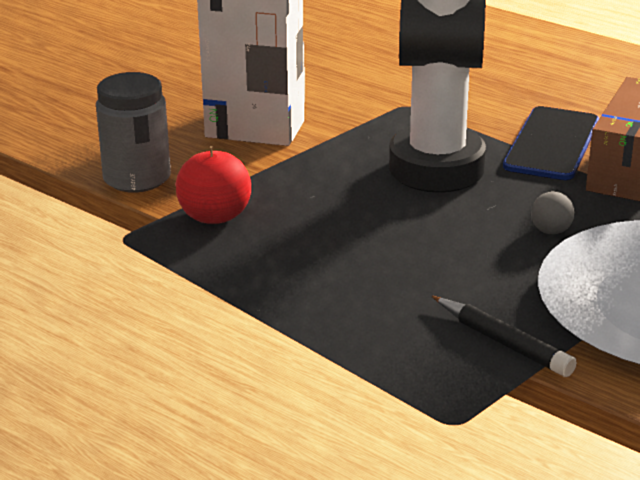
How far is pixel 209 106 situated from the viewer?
147.0 centimetres

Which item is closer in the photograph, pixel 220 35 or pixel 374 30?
pixel 220 35

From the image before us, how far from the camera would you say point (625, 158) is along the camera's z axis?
52.90 inches

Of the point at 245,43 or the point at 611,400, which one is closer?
the point at 611,400

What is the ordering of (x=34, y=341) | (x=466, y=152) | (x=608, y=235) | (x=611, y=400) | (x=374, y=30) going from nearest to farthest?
(x=611, y=400), (x=608, y=235), (x=466, y=152), (x=374, y=30), (x=34, y=341)

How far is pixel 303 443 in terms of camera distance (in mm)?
2149

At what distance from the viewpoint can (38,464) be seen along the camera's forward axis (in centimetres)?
211.0

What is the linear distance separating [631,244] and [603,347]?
184 mm

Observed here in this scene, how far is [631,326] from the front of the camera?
3.818ft

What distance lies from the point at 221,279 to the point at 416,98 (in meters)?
0.283

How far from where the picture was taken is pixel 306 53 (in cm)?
169.1

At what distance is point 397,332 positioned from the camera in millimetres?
1166

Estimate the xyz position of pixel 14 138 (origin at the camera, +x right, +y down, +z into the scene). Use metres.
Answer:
(-0.335, -0.111, 1.493)

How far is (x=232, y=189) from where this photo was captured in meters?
1.292

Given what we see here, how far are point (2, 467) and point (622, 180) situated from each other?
1165 millimetres

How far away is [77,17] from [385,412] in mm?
828

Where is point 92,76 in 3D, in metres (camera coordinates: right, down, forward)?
(-0.274, -0.197, 1.635)
